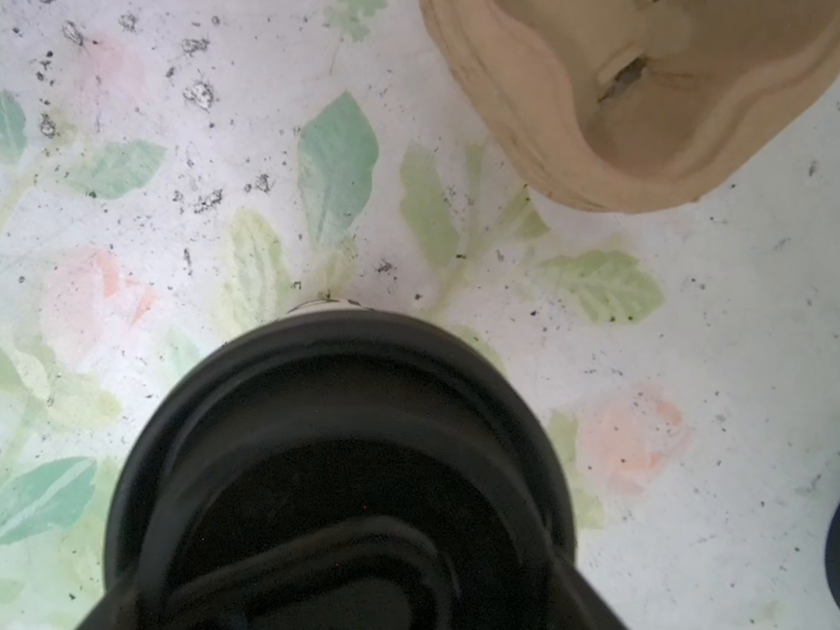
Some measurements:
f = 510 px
Distance from the claw tips to the lid at (x=338, y=454) is estimated at 1 inch.
